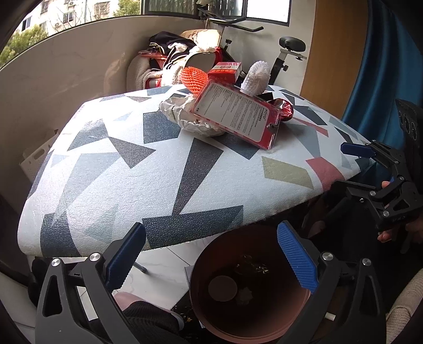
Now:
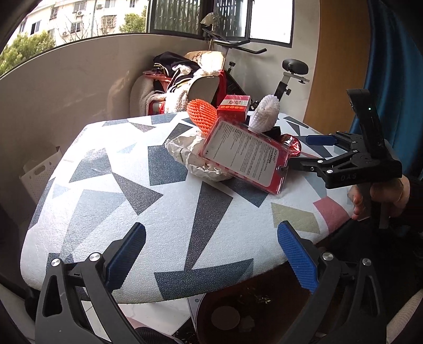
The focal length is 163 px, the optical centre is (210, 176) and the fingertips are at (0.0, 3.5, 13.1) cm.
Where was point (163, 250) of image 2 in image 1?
[152, 197]
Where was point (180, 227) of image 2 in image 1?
[170, 176]
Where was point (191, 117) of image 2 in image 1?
[184, 83]
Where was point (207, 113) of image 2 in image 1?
[199, 77]
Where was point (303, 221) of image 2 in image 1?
[296, 175]
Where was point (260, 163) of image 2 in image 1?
[250, 120]
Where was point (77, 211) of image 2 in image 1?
[73, 173]
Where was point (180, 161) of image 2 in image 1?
[173, 119]
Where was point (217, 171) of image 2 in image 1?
[207, 125]
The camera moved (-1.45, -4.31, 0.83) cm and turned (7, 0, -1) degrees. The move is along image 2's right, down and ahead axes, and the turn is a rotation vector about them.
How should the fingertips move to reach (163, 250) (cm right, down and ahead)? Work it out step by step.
In image 1: (152, 197)
Lens distortion: too large to triangulate
Estimated depth ~ 18.1 cm
Right of the camera ~ -5.8 cm
Down from the camera ~ 9.2 cm
Offset = (right, down, depth) - fingertips = (-5.8, 9.2, 18.1) - (0.0, 3.5, 13.1) = (-5.8, 5.7, 5.0) cm
Is that point where the fingertips would close? no
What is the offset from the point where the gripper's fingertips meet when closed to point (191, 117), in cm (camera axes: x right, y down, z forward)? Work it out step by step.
In image 1: (184, 83)
Lens distortion: too large to triangulate
Estimated depth ~ 34.0 cm
Right of the camera ~ -4.1 cm
Down from the camera ~ -12.8 cm
Offset = (right, down, depth) - fingertips = (-4.1, -12.8, 34.0) - (0.0, 3.5, 13.1) = (-4.1, -16.3, 20.9) cm
Is that point where the fingertips would close? no
